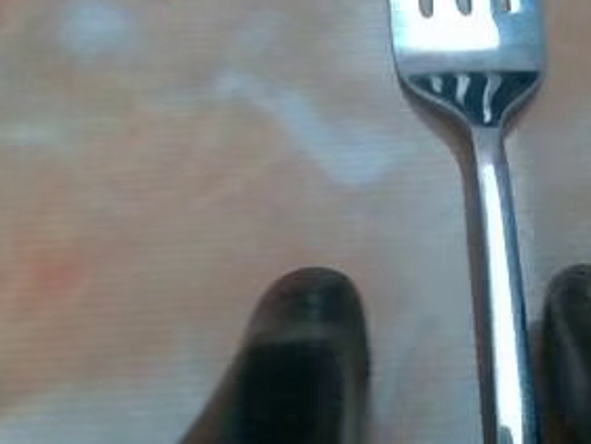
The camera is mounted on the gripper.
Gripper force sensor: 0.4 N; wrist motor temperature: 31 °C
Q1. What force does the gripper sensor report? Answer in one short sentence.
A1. The gripper force sensor reports 0.4 N.

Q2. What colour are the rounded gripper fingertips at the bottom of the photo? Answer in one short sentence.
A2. The gripper fingertips are black.

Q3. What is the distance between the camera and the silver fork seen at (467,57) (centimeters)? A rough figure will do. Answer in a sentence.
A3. From the look of it, the silver fork seen at (467,57) is 12 cm from the camera.

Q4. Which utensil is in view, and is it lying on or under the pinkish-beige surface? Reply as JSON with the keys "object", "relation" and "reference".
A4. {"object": "fork", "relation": "on", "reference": "pinkish-beige surface"}

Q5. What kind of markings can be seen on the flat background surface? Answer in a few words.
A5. blurry pale bluish-white patches

